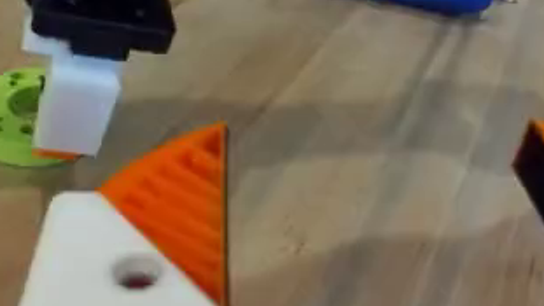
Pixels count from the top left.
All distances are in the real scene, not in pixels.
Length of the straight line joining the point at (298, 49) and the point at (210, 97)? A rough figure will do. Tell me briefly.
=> ~11 cm
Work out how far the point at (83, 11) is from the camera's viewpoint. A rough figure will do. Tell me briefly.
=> It's 27 cm away.
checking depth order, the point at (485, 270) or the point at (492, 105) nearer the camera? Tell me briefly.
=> The point at (485, 270), it seems.
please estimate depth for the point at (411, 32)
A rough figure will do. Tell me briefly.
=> The depth is 60 cm.
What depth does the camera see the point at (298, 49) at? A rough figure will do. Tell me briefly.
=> 55 cm, roughly.
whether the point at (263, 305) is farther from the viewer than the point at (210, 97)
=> No
